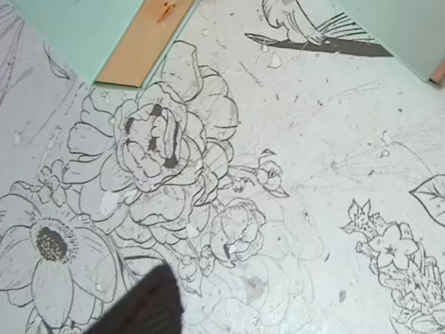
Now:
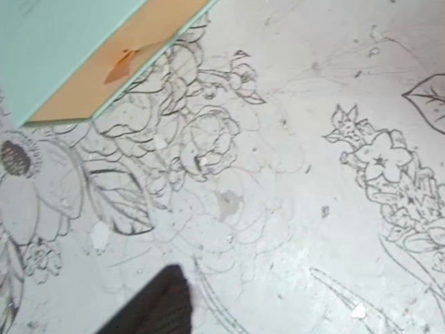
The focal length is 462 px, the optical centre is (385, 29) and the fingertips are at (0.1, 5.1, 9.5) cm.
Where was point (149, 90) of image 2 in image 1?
[183, 183]
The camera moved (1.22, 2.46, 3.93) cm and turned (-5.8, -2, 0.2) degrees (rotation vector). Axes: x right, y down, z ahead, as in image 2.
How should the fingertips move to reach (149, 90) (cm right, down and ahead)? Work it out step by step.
Same point in image 1: (183, 183)
Lens distortion: small
Corrected for the turn = (183, 183) rotated by (5.8, 2, -0.2) degrees = (208, 131)
Disparity in x = 208 - 149 = 59 px
Pixels from centre = 208 - 385 = -177 px
Depth = (focal length * move right - pixels from centre * move ahead) / disparity = (462 * 1.22 - (-177) * 3.93) / 59 = (563.64 - (-695.61)) / 59 = 1259.25 / 59 = 21.3 cm
Right of the camera = (x - centre x) * depth / focal length = (149 - 385) * 21.3 / 462 = -10.9 cm
Down from the camera = (y - centre y) * depth / focal length = (90 - 29) * 21.3 / 462 = 2.8 cm
Offset = (right, down, depth) - fingertips = (-10.9, 2.8, 21.3) - (0.1, 5.1, 9.5) = (-11.0, -2.3, 11.8) cm
Between the fingers? no
